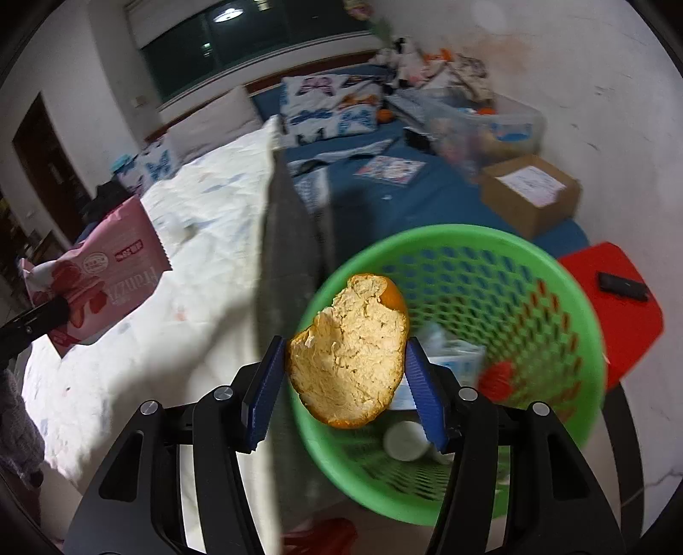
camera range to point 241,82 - 167 cm
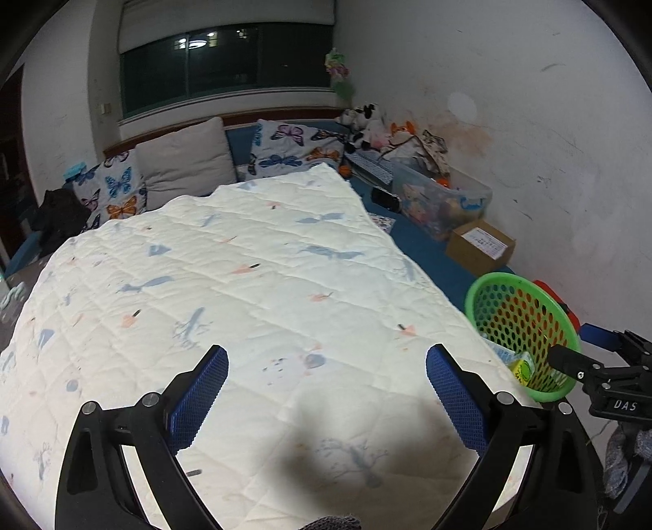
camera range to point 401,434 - 18 cm
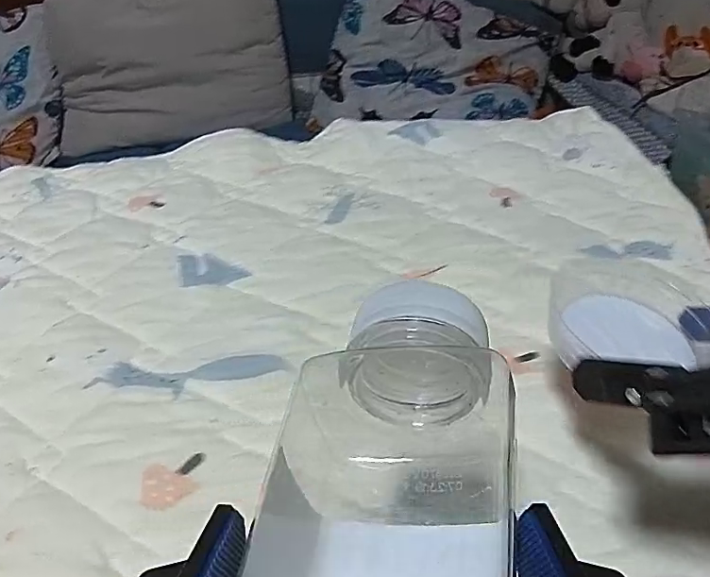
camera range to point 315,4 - 144 cm
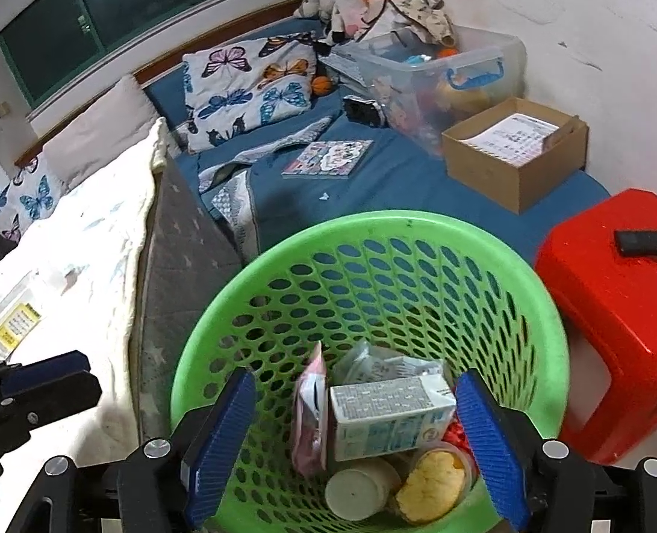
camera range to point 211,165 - 129 cm
